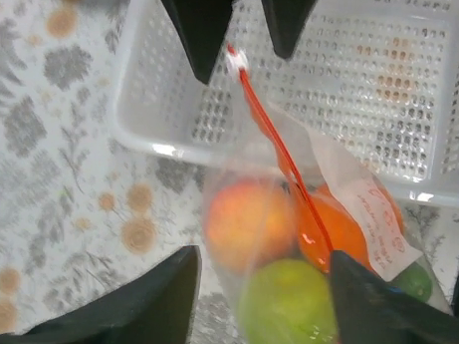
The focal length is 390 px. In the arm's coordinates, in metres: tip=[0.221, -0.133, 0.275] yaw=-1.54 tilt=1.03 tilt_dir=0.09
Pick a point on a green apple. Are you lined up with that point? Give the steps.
Green apple: at (286, 316)
Spot straight below the gripper: (282, 263)
Error right in the picture ≈ 0.004 m
Error up in the picture ≈ -0.033 m
Picture right, in the arm's axes = (cos(yaw), sin(yaw)) = (cos(-1.54), sin(-1.54)) = (0.031, -1.000)
Picture up, in the arm's axes = (-sin(yaw), cos(yaw)) = (1.000, 0.031)
Move = error right × picture right + error up × picture up = 0.004 × (0.031, -1.000) + (-0.033) × (1.000, 0.031) = (-0.033, -0.005) m
Goal = tip + move = (0.221, -0.133) + (-0.033, -0.005) = (0.188, -0.138) m
Length of the move = √((-0.033)² + (-0.005)²) = 0.033 m
Lined up (within 0.02 m)? 0.033 ≥ 0.02, so no
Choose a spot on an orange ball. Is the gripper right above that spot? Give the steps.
Orange ball: at (250, 218)
Spot straight below the gripper: (282, 263)
Error right in the picture ≈ -0.024 m
Error up in the picture ≈ 0.033 m
Picture right, in the arm's axes = (cos(yaw), sin(yaw)) = (cos(-1.54), sin(-1.54)) = (0.031, -1.000)
Picture up, in the arm's axes = (-sin(yaw), cos(yaw)) = (1.000, 0.031)
Move = error right × picture right + error up × picture up = -0.024 × (0.031, -1.000) + 0.033 × (1.000, 0.031) = (0.032, 0.025) m
Goal = tip + move = (0.221, -0.133) + (0.032, 0.025) = (0.253, -0.108) m
Length of the move = √(0.032² + 0.025²) = 0.041 m
Lined up (within 0.02 m)? 0.041 ≥ 0.02, so no
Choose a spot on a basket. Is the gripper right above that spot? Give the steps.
Basket: at (414, 64)
Spot straight below the gripper: (282, 263)
Error right in the picture ≈ 0.137 m
Error up in the picture ≈ 0.220 m
Picture right, in the arm's axes = (cos(yaw), sin(yaw)) = (cos(-1.54), sin(-1.54)) = (0.031, -1.000)
Picture up, in the arm's axes = (-sin(yaw), cos(yaw)) = (1.000, 0.031)
Move = error right × picture right + error up × picture up = 0.137 × (0.031, -1.000) + 0.220 × (1.000, 0.031) = (0.224, -0.130) m
Goal = tip + move = (0.221, -0.133) + (0.224, -0.130) = (0.445, -0.263) m
Length of the move = √(0.224² + (-0.130)²) = 0.259 m
Lined up (within 0.02 m)? 0.259 ≥ 0.02, so no
